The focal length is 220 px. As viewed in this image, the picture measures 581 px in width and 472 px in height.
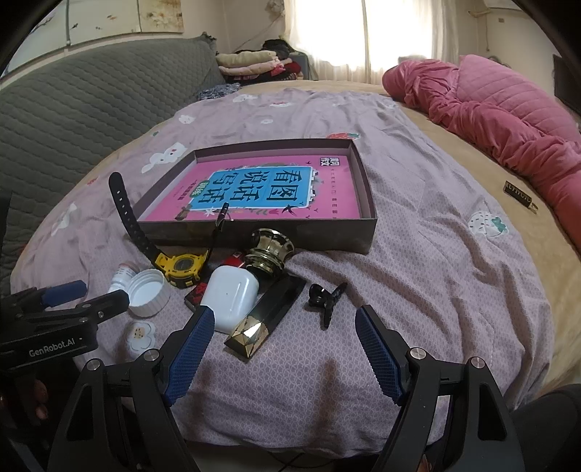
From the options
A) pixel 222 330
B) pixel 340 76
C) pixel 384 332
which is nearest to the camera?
pixel 384 332

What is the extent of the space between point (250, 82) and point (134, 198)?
1756 millimetres

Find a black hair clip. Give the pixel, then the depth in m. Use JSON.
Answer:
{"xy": [327, 296], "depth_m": 0.177}

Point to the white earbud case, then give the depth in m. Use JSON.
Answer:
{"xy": [232, 298], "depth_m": 0.176}

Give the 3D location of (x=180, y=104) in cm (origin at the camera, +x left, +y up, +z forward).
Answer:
(63.3, 85.7, 102.1)

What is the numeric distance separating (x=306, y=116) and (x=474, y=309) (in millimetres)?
599

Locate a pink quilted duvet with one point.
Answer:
(508, 113)

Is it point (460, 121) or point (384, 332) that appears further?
point (460, 121)

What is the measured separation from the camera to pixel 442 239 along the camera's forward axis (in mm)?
210

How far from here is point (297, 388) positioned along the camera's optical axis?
0.439ft

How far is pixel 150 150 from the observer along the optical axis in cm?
50.6

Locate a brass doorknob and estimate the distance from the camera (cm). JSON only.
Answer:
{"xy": [271, 254], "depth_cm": 19.1}

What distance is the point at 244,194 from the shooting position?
0.953 ft

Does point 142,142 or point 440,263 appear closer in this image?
point 440,263

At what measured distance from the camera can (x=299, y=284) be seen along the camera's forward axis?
19.1 cm

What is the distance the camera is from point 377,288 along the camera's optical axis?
7.09 inches

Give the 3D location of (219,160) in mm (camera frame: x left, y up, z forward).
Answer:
(129, 170, 393)

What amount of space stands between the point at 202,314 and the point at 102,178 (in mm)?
585

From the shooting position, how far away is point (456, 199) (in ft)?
0.82

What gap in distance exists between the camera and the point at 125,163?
47.0cm

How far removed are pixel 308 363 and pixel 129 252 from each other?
24.8 cm
